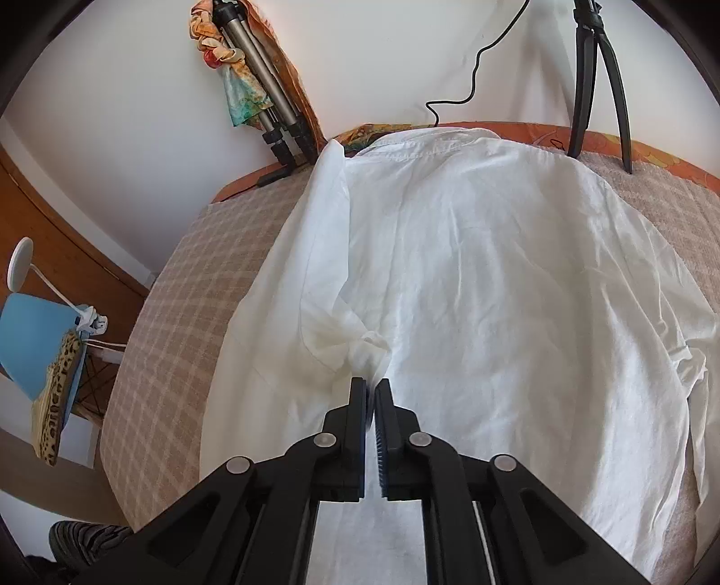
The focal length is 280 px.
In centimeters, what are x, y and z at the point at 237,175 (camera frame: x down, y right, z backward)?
(-28.6, -26.3, -50.2)

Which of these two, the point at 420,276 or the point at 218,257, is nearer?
the point at 420,276

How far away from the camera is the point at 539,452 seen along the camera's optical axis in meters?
0.099

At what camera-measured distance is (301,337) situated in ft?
0.554

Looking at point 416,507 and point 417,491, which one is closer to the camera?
point 417,491

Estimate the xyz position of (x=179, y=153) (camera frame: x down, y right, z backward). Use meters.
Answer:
(-0.355, -0.411, -0.456)

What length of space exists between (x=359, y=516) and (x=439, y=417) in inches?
2.63

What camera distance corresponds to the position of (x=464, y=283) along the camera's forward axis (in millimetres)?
163

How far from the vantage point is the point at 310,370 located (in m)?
0.157

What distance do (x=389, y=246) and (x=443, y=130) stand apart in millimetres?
186

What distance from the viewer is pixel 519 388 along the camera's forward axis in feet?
0.392

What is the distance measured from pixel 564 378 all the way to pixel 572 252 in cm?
8.5

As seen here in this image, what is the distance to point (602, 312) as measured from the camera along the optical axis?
110 millimetres

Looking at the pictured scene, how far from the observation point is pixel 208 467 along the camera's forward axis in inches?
5.91

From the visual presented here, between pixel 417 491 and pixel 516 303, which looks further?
pixel 516 303

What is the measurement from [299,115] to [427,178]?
232mm

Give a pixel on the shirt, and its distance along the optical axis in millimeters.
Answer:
(495, 292), 152 millimeters

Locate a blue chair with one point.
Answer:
(32,342)

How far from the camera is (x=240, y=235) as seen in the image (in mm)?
348
